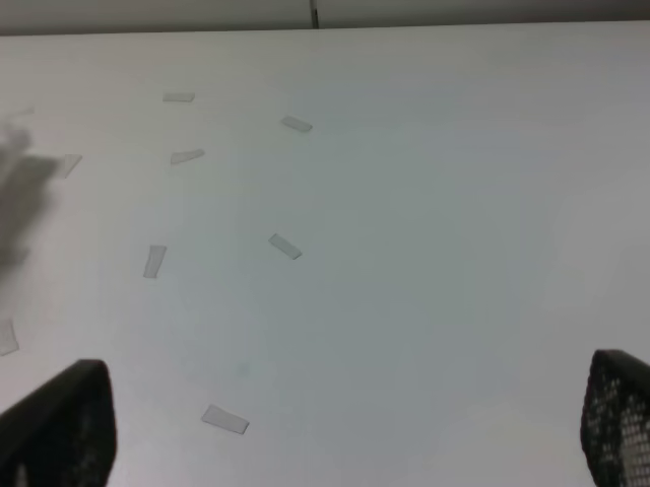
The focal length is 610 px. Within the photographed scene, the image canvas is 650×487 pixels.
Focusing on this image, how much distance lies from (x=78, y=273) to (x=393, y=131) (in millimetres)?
282

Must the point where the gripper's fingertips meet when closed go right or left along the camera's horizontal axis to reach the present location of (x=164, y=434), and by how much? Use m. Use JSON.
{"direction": "left", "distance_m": 0.099}

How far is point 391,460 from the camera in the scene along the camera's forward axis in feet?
1.140

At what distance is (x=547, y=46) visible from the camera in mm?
597

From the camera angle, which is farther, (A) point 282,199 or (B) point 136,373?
(A) point 282,199

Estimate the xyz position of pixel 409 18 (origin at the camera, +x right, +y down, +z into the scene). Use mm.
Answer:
(91, -241, 648)

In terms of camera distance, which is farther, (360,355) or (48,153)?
(48,153)

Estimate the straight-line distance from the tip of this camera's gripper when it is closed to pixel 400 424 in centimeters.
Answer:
25.5

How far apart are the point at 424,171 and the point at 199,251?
0.191 meters

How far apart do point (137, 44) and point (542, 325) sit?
516 millimetres

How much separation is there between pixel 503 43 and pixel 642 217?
248 mm

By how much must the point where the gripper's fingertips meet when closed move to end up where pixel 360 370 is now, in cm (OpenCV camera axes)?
(1.9, 4.7, 26.7)

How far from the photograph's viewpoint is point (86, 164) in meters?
0.534

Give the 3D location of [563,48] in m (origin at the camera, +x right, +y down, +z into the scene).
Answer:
(0.230, -0.191, 0.592)

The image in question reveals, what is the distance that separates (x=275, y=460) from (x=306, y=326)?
9.2 cm

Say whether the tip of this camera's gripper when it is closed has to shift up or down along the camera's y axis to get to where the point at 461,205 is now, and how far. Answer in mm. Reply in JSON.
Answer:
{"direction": "up", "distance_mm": 63}

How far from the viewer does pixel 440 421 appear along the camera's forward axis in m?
0.360

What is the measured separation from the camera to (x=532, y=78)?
1.856ft

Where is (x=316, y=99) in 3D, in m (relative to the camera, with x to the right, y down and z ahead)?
(-0.006, -0.139, 0.576)

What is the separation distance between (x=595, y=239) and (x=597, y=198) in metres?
0.043

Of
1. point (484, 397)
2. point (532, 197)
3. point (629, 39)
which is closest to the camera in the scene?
point (484, 397)

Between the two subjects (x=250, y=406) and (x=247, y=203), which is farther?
(x=247, y=203)

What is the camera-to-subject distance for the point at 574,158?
492 millimetres

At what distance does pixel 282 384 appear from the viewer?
0.384m

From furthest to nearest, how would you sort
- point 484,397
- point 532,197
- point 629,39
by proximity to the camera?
point 629,39, point 532,197, point 484,397

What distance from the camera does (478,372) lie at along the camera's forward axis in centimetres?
37.8

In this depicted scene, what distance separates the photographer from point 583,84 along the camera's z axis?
55.2 cm
